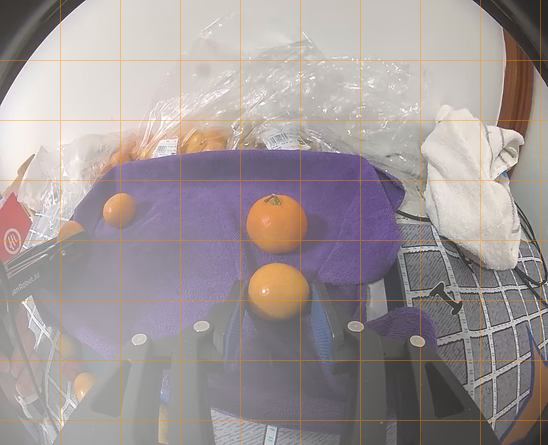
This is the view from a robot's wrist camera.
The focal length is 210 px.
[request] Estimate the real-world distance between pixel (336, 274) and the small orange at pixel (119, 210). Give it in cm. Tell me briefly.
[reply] 21.2 centimeters or so.
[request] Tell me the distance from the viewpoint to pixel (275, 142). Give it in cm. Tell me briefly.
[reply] Somewhere near 22.6 centimeters.
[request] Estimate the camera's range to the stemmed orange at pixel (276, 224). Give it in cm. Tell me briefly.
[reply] It's roughly 13.6 centimeters from the lens.
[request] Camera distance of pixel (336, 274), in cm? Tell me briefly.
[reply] Depth: 12.9 centimeters.
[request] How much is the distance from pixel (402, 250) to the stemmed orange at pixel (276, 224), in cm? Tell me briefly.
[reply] I get 10.7 centimeters.
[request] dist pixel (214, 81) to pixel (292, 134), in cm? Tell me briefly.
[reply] ~16.6 centimeters
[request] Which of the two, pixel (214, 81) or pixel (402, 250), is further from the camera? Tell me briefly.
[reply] Pixel (214, 81) is further away.
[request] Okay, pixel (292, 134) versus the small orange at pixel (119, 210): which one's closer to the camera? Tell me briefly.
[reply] The small orange at pixel (119, 210) is nearer the lens.
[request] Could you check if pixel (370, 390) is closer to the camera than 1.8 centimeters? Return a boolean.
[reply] False
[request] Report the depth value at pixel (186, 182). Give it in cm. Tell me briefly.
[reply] I'd estimate 21.9 centimeters.
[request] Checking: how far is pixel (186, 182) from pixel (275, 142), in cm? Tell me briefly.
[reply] 11.2 centimeters
